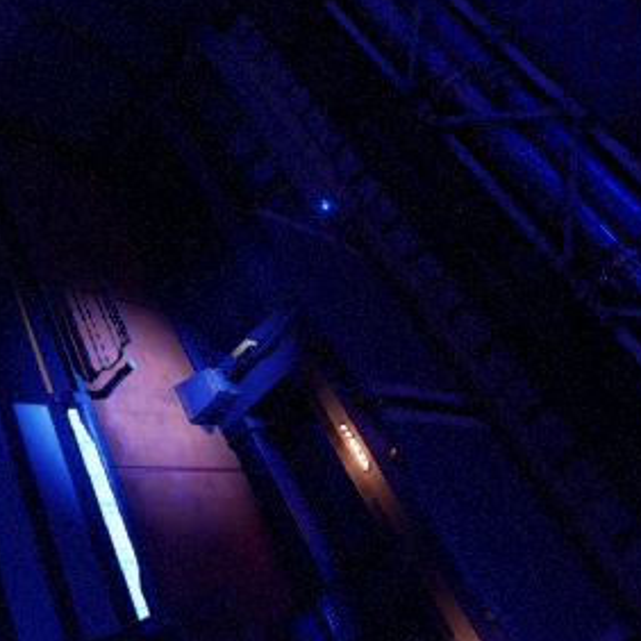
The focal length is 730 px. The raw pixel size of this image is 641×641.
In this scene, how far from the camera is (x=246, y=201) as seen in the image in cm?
1924

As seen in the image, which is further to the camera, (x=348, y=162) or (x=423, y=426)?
(x=348, y=162)

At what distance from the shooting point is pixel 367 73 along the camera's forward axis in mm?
17068

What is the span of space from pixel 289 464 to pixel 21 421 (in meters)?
6.10

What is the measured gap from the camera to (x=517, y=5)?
18728 mm

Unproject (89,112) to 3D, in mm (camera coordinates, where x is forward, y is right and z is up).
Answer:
(21181, -6695, 6143)

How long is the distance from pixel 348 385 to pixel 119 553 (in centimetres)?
611

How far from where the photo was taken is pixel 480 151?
48.8 feet

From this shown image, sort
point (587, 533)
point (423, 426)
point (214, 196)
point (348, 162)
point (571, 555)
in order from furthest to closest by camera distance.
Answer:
point (214, 196) > point (348, 162) > point (587, 533) > point (571, 555) > point (423, 426)

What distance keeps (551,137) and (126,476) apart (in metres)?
10.4

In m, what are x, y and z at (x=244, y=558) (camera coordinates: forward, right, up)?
(15.20, -1.51, -4.78)

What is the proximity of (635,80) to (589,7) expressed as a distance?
2.37 metres

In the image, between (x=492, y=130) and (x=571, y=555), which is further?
(x=492, y=130)

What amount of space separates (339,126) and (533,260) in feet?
20.0

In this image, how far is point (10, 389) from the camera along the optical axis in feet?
45.9

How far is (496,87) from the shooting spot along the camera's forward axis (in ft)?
47.0

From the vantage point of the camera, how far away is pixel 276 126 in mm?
18272

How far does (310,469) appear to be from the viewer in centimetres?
1701

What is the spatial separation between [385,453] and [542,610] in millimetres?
6380

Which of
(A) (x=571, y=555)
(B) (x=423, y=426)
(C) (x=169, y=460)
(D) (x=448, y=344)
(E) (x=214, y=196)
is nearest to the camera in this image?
(B) (x=423, y=426)

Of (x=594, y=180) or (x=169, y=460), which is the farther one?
(x=169, y=460)

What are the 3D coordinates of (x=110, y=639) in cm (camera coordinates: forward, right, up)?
(1195, -329, -500)

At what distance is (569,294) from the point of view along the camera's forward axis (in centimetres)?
1360
